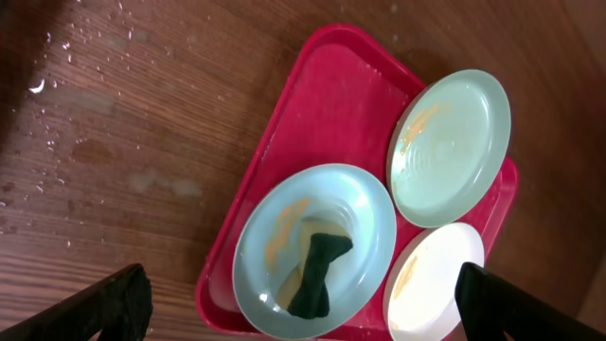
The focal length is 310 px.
Say how the jaws should travel, in their own frame, to arrive at the red tray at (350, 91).
Right: 4.5 centimeters; up: 1.1 centimeters; forward: 23.1 centimeters
